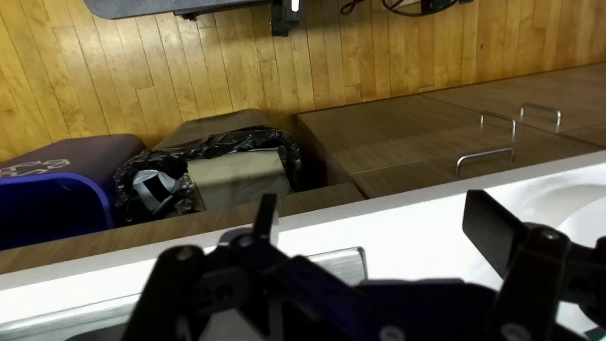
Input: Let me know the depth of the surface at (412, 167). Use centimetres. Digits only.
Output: 62.5
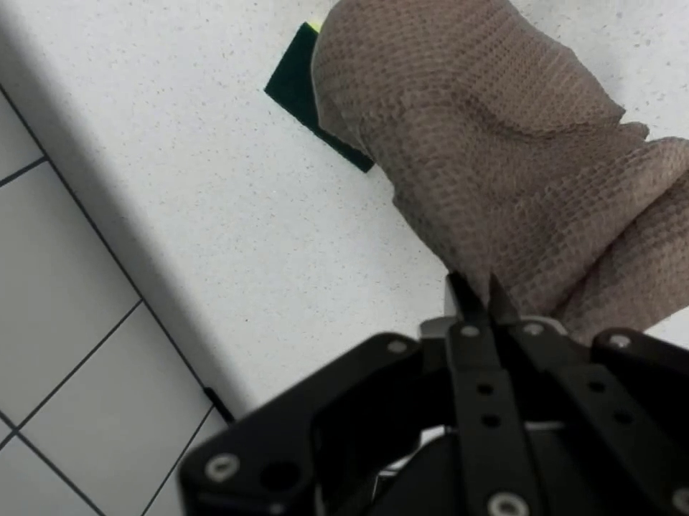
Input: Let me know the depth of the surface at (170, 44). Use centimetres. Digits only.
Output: 46.2
